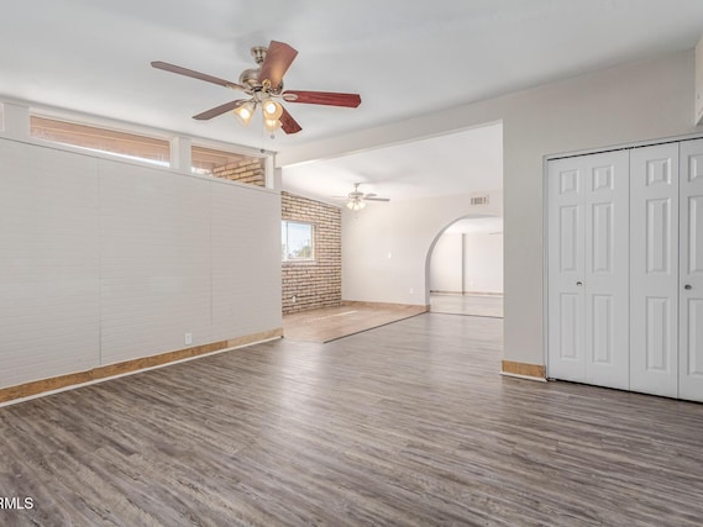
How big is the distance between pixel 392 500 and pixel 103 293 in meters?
3.45

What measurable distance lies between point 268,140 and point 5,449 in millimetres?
4085

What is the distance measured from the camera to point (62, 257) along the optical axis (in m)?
3.48

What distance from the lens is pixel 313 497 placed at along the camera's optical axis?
1.91 m

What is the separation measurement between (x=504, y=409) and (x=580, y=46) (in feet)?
9.44

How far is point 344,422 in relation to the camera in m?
2.79

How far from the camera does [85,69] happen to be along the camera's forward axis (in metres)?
2.99

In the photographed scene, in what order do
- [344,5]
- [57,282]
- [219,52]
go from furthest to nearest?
[57,282], [219,52], [344,5]

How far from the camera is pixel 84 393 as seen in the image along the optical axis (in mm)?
3392

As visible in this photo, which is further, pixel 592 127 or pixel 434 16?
pixel 592 127

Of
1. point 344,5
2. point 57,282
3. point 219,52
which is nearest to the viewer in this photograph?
point 344,5

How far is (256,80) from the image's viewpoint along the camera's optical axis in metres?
2.74

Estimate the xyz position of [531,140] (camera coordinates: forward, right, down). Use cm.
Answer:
(372, 175, -120)

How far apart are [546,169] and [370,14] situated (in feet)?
7.49

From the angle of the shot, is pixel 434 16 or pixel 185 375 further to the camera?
pixel 185 375

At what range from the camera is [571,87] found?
352cm

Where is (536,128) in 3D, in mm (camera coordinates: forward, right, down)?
(3697, 1789, -1303)

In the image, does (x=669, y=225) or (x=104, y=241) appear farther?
(x=104, y=241)

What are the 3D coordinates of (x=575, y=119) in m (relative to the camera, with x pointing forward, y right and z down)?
(3.52, 2.05, -1.33)

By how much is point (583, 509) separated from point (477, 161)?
5.44 metres

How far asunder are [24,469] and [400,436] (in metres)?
2.27

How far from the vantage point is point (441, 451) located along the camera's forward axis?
7.76 ft

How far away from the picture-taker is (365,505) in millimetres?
1854
